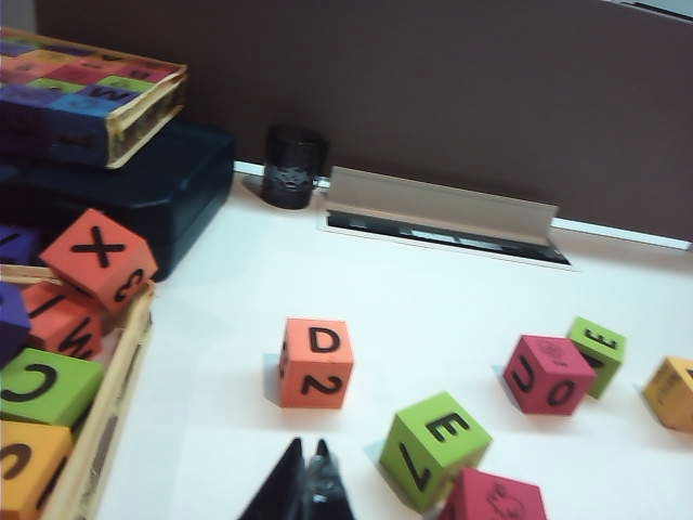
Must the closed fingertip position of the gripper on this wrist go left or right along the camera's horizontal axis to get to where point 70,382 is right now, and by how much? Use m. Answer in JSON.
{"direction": "left", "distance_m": 0.164}

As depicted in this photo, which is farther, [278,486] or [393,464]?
[393,464]

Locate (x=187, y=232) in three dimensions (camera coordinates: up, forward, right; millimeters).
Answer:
(30, 518, -177)

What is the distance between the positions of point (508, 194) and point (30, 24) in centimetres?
72.4

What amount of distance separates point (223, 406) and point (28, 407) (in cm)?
13.2

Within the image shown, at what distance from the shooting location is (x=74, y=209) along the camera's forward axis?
43.4cm

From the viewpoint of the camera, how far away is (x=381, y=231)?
703 mm

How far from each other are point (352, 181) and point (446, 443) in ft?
1.608

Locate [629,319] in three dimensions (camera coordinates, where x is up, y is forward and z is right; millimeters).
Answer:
(-74, 634, 351)

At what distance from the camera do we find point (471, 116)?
736mm

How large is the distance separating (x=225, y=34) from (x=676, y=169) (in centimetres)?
72.8

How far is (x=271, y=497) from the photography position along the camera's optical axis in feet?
0.258

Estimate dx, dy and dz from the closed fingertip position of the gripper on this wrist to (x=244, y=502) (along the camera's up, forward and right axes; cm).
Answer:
(-11.6, 22.1, -6.2)

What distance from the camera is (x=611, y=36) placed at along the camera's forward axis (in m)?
0.687

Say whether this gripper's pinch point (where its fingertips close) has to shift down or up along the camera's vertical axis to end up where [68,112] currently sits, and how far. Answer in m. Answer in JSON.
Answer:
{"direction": "up", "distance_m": 0.173}

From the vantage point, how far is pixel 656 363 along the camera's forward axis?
0.557 metres

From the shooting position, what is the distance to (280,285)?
0.532 m

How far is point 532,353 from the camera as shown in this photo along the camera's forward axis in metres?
0.437

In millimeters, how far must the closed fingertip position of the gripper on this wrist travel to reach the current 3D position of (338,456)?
284

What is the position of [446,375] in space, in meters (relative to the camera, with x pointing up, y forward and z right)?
(-0.107, 0.462, 0.085)

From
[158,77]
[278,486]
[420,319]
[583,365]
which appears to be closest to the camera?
[278,486]

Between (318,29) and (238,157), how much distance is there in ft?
0.717

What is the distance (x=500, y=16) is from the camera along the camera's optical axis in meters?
0.665

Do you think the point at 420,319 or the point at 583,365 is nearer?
the point at 583,365

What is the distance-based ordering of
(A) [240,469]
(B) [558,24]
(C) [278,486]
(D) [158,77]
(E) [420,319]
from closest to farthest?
1. (C) [278,486]
2. (A) [240,469]
3. (E) [420,319]
4. (D) [158,77]
5. (B) [558,24]

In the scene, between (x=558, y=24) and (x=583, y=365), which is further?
(x=558, y=24)

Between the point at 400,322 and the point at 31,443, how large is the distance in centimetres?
34.1
